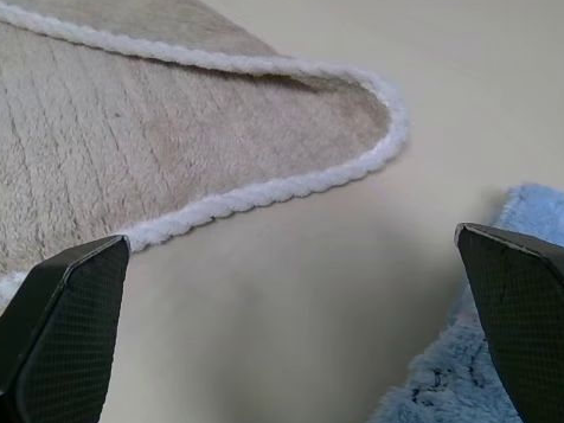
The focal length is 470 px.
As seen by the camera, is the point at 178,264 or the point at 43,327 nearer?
the point at 43,327

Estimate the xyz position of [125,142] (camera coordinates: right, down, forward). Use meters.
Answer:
(-0.068, -0.030, 0.197)

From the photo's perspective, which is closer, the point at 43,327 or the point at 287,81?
the point at 43,327

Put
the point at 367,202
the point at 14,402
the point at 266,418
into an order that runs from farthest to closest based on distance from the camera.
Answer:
the point at 367,202, the point at 266,418, the point at 14,402

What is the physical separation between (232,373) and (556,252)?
0.10 meters

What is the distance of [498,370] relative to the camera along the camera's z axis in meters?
0.09

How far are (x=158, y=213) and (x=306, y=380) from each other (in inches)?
3.26

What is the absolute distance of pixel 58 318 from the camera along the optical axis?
0.210 feet

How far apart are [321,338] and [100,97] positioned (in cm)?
14.6

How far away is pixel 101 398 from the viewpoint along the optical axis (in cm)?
7.9

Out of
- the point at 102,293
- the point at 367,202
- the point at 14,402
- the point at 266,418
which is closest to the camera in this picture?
the point at 14,402

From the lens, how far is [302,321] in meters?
0.17

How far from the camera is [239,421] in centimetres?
14.0

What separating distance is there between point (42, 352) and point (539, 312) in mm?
75

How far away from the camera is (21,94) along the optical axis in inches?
8.04

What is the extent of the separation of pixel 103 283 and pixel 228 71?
17.6cm

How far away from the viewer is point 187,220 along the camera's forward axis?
179mm

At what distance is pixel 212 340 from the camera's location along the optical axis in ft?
0.51

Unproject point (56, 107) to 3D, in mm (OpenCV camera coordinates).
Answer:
(-101, -47, 203)

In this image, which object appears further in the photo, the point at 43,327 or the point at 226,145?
the point at 226,145

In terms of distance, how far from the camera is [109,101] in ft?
0.69

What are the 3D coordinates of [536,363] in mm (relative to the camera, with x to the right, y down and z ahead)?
(41, 25, 77)

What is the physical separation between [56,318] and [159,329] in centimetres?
9.3
